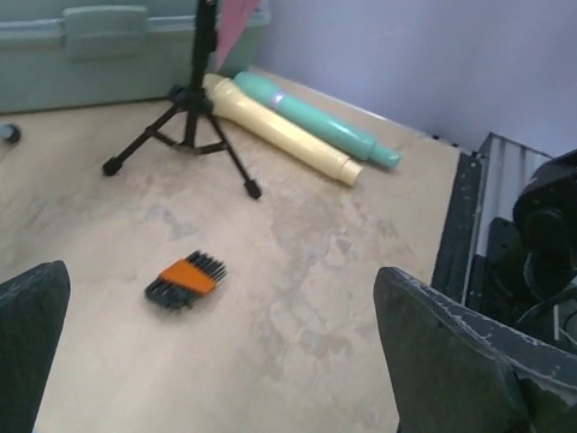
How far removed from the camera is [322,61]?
0.800 meters

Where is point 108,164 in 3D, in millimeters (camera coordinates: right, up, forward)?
(-191, 55, 533)

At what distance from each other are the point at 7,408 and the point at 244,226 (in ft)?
1.424

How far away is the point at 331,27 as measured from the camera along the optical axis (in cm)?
76.0

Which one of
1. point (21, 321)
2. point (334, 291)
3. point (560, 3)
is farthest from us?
point (560, 3)

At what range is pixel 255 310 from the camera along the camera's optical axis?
471 millimetres

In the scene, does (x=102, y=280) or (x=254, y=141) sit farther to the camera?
(x=254, y=141)

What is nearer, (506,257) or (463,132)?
(506,257)

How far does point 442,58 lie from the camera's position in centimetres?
73.2

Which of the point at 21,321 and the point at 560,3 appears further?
the point at 560,3

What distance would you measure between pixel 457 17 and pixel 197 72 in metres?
0.383

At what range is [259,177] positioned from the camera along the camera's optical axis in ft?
1.973

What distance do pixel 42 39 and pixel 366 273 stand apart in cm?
41.1

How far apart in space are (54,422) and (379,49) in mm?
631

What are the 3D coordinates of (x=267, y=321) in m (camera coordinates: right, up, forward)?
(-0.020, -0.093, 0.466)

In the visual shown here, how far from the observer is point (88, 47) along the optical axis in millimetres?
537

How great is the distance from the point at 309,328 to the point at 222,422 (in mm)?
117

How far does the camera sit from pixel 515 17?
2.186 ft

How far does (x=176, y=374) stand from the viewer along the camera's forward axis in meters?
0.410

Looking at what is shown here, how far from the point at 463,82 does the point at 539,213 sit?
322 millimetres

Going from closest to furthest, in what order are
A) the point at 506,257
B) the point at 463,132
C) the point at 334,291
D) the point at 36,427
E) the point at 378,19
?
the point at 36,427 → the point at 334,291 → the point at 506,257 → the point at 378,19 → the point at 463,132

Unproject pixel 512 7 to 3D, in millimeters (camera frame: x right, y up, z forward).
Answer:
(281, 263, 661)

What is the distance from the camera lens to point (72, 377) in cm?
38.6
